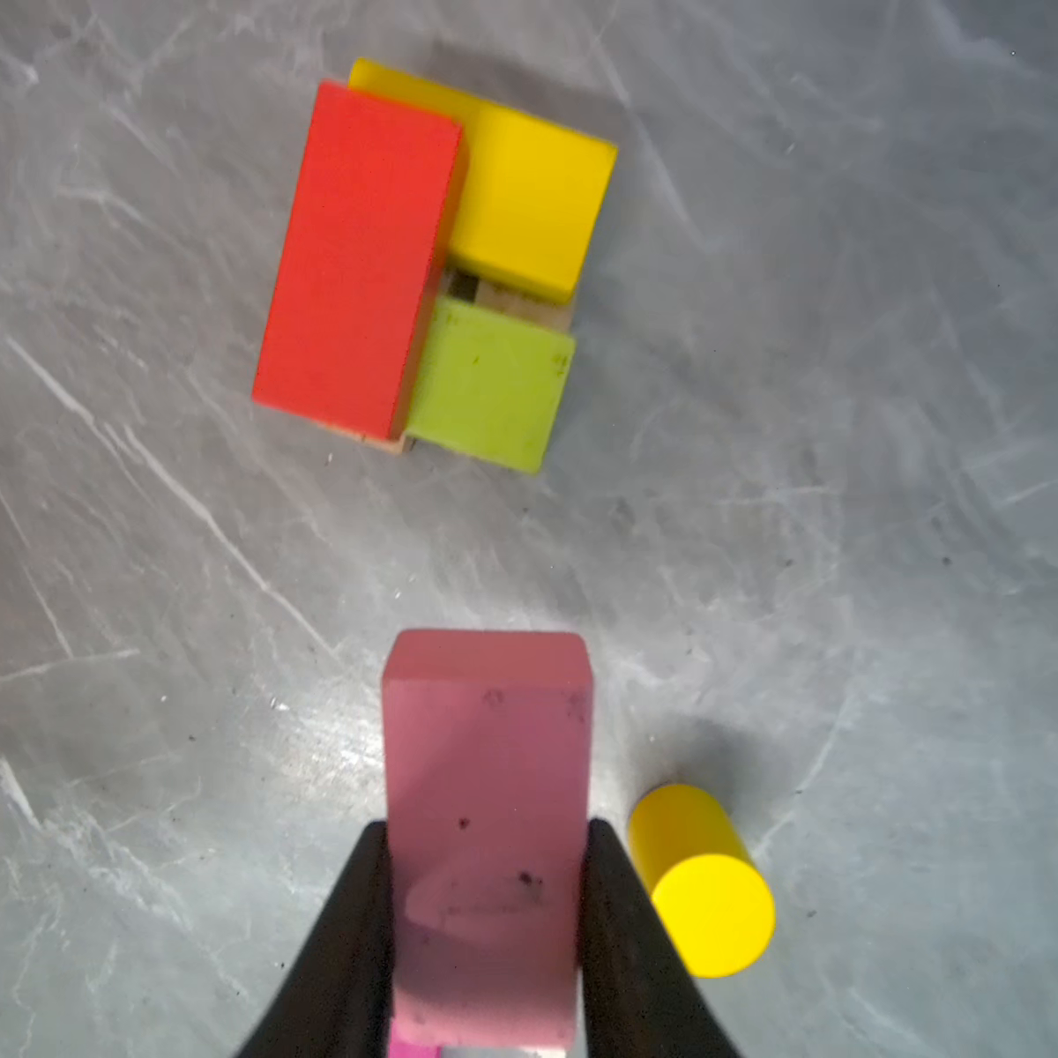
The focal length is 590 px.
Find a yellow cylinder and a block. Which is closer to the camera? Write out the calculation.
Yellow cylinder: pixel (711, 894), depth ≈ 14.2 cm
Block: pixel (487, 696), depth ≈ 7.9 cm
Compare the depths: 7.9 < 14.2
Answer: block
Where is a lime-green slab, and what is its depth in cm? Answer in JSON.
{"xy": [493, 365], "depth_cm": 13.2}
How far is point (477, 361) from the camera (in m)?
0.132
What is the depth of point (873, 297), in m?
0.156
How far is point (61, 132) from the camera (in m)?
0.162
